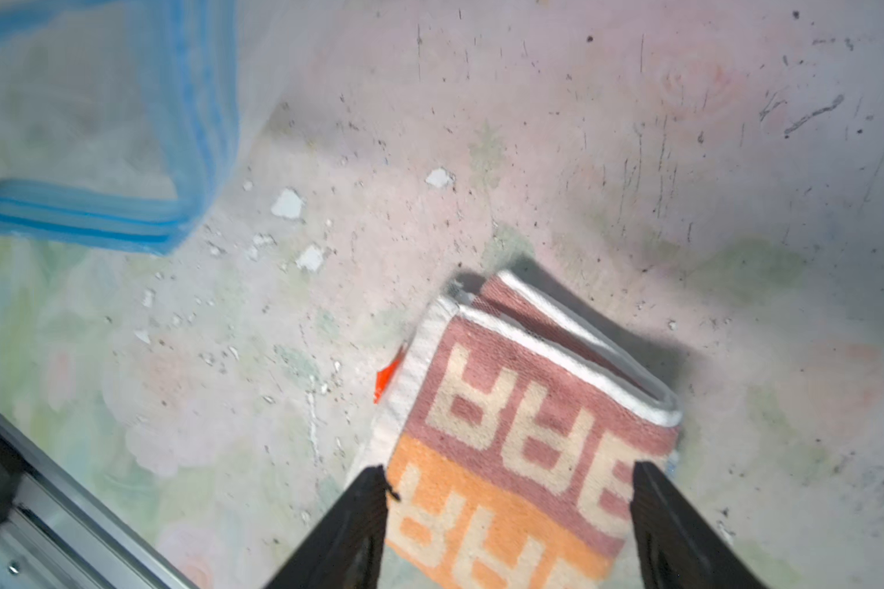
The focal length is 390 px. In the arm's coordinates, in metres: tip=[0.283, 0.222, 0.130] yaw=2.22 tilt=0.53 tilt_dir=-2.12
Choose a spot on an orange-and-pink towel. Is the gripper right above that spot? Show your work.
Orange-and-pink towel: pixel (521, 413)
Where the gripper would land: (544, 371)
Offset right in the image: about -0.011 m
Offset up in the image: about -0.019 m
Image right, in the arm's axes = (cos(yaw), sin(yaw)) = (cos(2.22), sin(2.22)) = (-0.605, 0.797)
Image up, in the arm's axes = (-sin(yaw), cos(yaw)) = (-0.797, -0.605)
Move = offset right * image right + offset up * image up = -0.011 * (-0.605, 0.797) + (-0.019) * (-0.797, -0.605) = (0.022, 0.003) m
Target = tip + move = (0.283, 0.222) + (0.022, 0.003) = (0.305, 0.225) m
Length of the move = sqrt(0.022^2 + 0.003^2) = 0.022 m
Lined up (within 0.02 m)? 0.022 >= 0.02, so no
